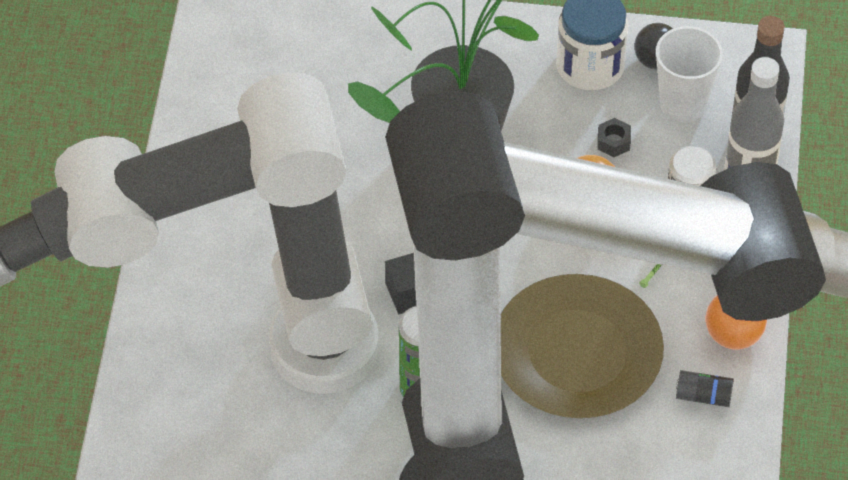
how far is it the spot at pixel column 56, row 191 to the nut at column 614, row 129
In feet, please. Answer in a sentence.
Going straight from the spot at pixel column 56, row 191 to the nut at column 614, row 129 covers 2.5 ft.
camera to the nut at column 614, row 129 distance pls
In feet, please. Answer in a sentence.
The nut at column 614, row 129 sits 11.7 ft from the camera.
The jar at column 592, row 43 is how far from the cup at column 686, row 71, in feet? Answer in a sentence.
The straight-line distance between the cup at column 686, row 71 and the jar at column 592, row 43 is 0.4 ft.
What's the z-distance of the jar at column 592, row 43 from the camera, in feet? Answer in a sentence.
From where the picture was taken, the jar at column 592, row 43 is about 11.6 ft away.
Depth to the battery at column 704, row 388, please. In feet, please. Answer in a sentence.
The z-distance from the camera to the battery at column 704, row 388 is 10.9 ft.
